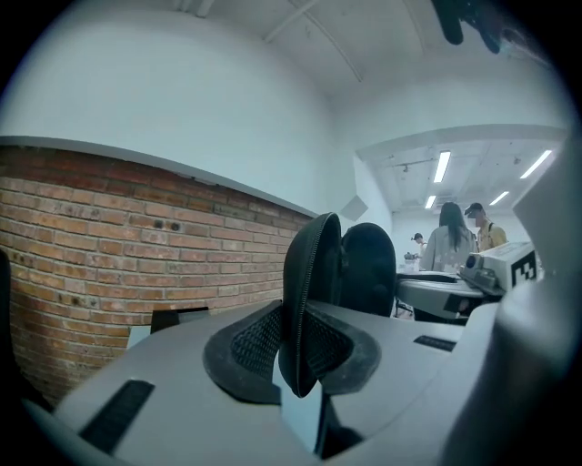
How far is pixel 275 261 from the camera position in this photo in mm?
899

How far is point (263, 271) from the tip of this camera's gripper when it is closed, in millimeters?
757

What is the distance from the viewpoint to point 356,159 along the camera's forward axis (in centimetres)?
120.2

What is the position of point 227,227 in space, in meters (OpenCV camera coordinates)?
(-0.319, -0.028, 0.673)

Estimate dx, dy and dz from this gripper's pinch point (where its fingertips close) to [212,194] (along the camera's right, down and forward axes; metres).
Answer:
(-0.391, -0.243, 0.507)

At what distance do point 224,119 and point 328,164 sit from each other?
100.4cm

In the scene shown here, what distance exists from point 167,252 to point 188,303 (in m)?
0.252

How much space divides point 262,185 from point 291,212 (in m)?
0.377

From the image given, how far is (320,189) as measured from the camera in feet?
3.598

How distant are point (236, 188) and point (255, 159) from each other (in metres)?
0.181

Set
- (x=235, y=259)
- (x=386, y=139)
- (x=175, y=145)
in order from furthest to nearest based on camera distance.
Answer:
(x=386, y=139), (x=235, y=259), (x=175, y=145)

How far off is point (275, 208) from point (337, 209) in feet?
1.957

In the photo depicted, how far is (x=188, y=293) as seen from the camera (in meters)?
0.516

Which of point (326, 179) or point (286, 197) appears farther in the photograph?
point (326, 179)

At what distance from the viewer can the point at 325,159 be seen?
1.182 m

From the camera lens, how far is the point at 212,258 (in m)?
0.610

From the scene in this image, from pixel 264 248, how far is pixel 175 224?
49.4 centimetres

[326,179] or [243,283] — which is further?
[326,179]

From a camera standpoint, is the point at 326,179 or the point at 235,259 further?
the point at 326,179

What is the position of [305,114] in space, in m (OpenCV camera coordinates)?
(0.140, -1.063, 1.003)

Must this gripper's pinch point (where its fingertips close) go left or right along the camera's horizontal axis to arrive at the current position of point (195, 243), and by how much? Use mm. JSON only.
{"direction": "left", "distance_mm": 437}

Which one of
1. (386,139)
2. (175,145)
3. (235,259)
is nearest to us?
(175,145)

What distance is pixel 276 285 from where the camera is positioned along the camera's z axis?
0.897m

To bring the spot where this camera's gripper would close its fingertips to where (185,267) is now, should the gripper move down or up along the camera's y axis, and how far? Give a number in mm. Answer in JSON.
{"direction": "down", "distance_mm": 102}

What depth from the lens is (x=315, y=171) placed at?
1.048m

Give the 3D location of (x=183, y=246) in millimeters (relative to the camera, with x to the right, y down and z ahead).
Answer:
(-470, 61, 517)

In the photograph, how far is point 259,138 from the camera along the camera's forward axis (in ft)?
2.217
